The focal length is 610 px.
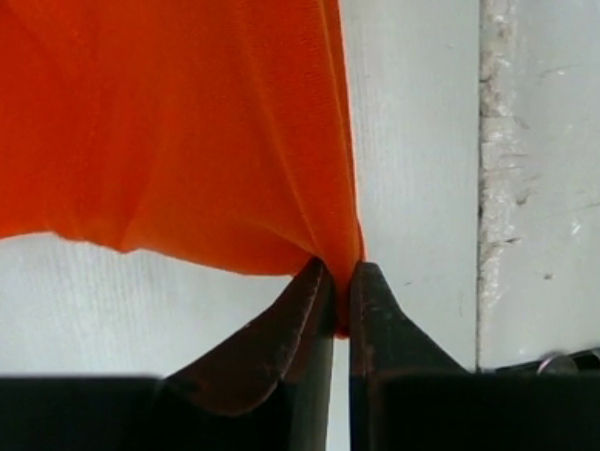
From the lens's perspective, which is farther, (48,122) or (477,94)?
(477,94)

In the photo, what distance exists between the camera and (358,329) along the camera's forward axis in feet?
0.344

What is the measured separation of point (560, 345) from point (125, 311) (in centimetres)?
25.1

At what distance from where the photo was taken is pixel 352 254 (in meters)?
0.141

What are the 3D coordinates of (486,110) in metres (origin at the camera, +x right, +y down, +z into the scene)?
(0.098, -0.061, 0.308)

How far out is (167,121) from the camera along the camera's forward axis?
0.238 meters

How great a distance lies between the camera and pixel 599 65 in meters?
0.313

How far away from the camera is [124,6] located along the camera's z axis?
0.222 metres

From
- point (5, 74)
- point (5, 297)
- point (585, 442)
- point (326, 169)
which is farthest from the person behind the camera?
point (5, 297)

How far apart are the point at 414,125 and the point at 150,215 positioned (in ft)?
0.445

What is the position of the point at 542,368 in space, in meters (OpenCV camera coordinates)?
(0.151, 0.089, 0.363)

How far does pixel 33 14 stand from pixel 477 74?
20.2cm

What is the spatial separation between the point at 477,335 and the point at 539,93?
0.463 ft

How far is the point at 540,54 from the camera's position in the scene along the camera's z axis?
30.5 cm

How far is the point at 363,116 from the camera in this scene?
295mm

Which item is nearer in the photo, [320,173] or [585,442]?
[585,442]

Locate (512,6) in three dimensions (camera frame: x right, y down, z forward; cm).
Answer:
(10.9, -11.2, 29.5)

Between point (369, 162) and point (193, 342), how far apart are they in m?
0.125

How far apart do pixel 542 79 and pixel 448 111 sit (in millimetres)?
57

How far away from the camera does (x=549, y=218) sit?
0.332 metres

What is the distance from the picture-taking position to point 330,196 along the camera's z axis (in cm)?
13.9

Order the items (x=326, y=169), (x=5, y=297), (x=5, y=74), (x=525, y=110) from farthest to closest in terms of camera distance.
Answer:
(x=525, y=110) → (x=5, y=297) → (x=5, y=74) → (x=326, y=169)

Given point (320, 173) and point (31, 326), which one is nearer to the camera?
point (320, 173)
